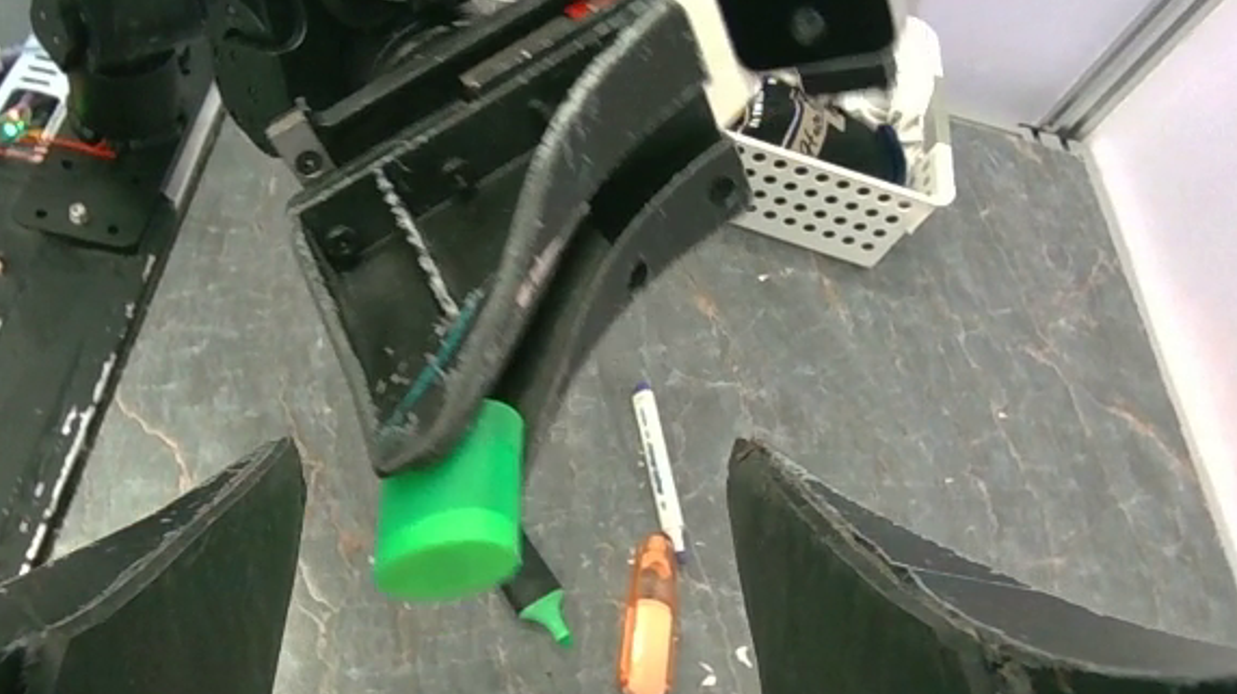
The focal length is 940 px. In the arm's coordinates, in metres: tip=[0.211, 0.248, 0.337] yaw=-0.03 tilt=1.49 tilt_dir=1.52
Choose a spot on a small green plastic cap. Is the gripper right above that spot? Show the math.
Small green plastic cap: at (450, 506)
Where the gripper would land: (503, 480)
Gap right in the picture ≈ -0.009 m
Gap up in the picture ≈ -0.005 m
Picture right, in the arm's axes = (cos(yaw), sin(yaw)) = (cos(-0.03), sin(-0.03)) = (1.000, -0.030)
Picture up, in the arm's axes = (-sin(yaw), cos(yaw)) = (0.030, 1.000)
Move = gap right · picture right + gap up · picture up = -0.009 · (1.000, -0.030) + (-0.005) · (0.030, 1.000) = (-0.009, -0.005) m
Goal = tip + move = (0.211, 0.248) + (-0.009, -0.005) = (0.202, 0.243) m
Distance to move = √((-0.009)² + (-0.005)²) = 0.010 m
Lined up (within 0.02 m)? 0.010 < 0.02, so yes
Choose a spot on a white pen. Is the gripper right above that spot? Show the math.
White pen: at (667, 500)
Where the gripper would land: (503, 480)
Gap right in the picture ≈ 0.166 m
Gap up in the picture ≈ 0.159 m (measured parallel to the ground, though from here the point appears below the landing spot)
Picture right, in the arm's axes = (cos(yaw), sin(yaw)) = (cos(-0.03), sin(-0.03)) = (1.000, -0.030)
Picture up, in the arm's axes = (-sin(yaw), cos(yaw)) = (0.030, 1.000)
Move = gap right · picture right + gap up · picture up = 0.166 · (1.000, -0.030) + 0.159 · (0.030, 1.000) = (0.171, 0.154) m
Goal = tip + move = (0.211, 0.248) + (0.171, 0.154) = (0.382, 0.402) m
Distance to move = √(0.171² + 0.154²) = 0.230 m
Lined up (within 0.02 m)? 0.230 ≥ 0.02, so no
